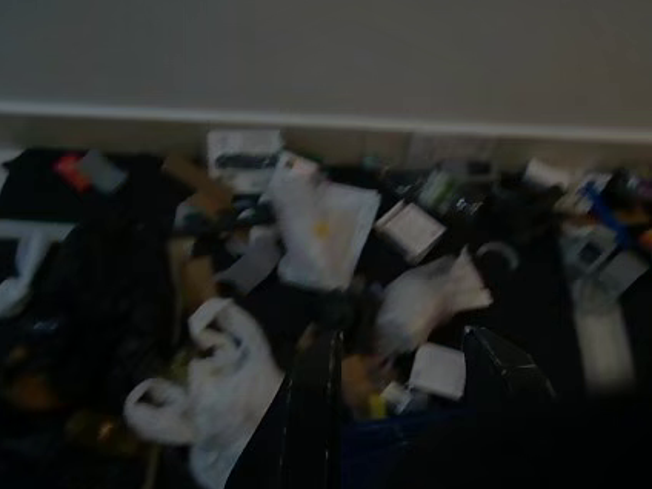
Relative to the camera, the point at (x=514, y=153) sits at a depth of 88.3 cm.
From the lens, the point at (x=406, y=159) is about 90.0 cm away.
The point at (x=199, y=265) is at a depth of 82.7 cm.
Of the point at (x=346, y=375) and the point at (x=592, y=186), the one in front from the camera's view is the point at (x=346, y=375).
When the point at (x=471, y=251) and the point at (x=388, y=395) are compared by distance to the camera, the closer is the point at (x=388, y=395).
